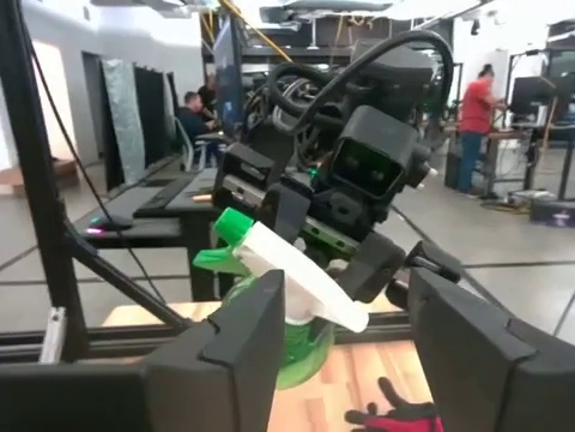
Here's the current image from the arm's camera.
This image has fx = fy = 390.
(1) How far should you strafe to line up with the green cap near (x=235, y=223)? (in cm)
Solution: left by 4.8
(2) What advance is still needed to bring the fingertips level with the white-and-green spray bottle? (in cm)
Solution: 7.0
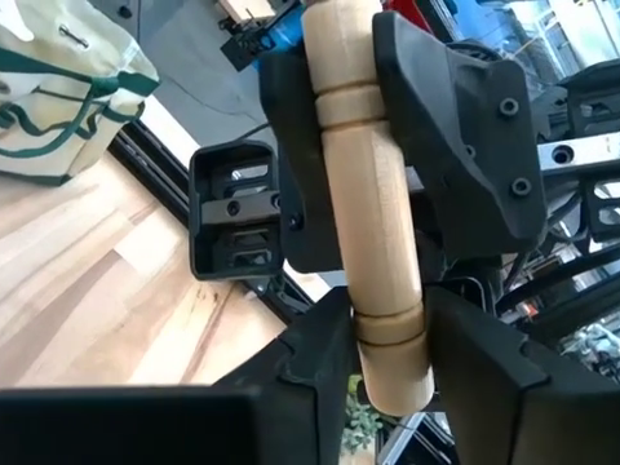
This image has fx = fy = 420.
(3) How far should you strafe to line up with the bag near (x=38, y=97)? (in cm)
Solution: left by 25.0
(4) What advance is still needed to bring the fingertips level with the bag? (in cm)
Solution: 23.3
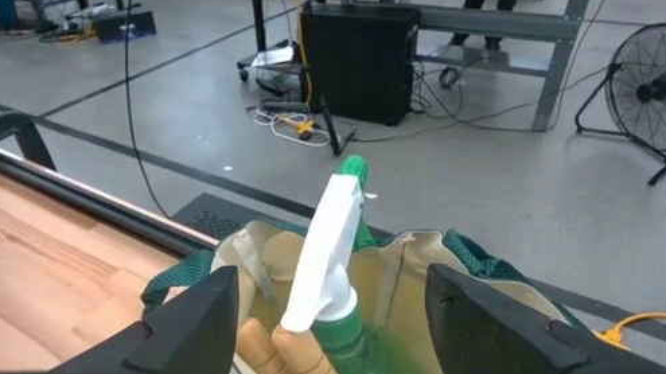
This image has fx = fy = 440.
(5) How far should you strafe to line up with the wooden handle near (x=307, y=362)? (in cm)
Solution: left by 0.6
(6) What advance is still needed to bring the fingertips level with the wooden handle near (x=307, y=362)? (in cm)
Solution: 3.8
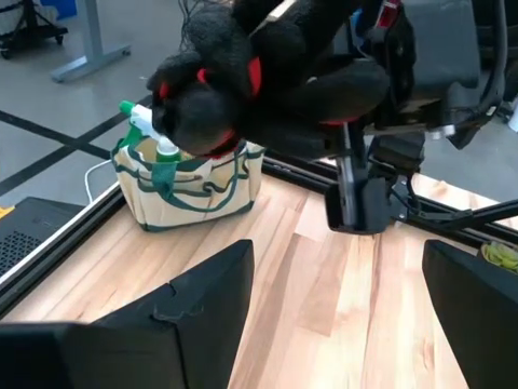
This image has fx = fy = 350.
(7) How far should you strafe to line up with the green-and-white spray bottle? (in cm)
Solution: left by 21.3
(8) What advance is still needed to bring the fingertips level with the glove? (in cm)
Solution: 7.0
